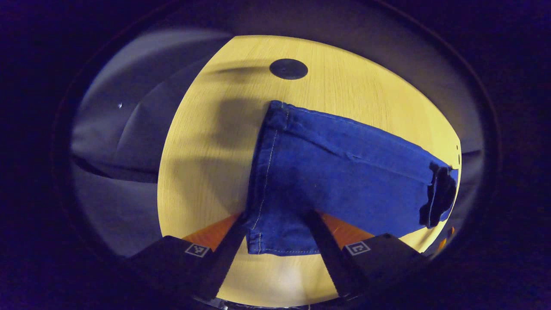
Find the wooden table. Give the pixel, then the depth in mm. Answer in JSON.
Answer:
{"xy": [207, 141], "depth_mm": 155}

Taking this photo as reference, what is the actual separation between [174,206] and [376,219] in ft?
0.936

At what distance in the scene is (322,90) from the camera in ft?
0.535

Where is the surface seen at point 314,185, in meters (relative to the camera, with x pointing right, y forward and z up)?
(0.044, 0.147, -0.036)

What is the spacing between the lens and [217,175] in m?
0.151

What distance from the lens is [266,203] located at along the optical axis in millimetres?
145

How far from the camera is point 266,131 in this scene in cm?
15.4

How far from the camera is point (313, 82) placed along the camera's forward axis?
0.164 m

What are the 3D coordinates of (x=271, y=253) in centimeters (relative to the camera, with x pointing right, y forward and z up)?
(-0.4, 13.4, -13.6)

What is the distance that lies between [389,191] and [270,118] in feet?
0.663

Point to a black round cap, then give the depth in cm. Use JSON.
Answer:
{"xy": [288, 69], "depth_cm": 16.5}

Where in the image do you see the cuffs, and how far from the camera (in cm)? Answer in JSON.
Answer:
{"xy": [267, 172], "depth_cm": 15.0}

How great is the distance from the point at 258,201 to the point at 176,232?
0.505 ft

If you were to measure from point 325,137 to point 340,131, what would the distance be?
23 mm

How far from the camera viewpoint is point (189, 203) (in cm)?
14.8

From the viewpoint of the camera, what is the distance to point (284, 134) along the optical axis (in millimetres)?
154

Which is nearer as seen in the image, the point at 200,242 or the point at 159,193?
the point at 200,242

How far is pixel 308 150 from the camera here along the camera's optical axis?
0.499 feet

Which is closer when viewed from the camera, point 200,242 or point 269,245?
point 200,242
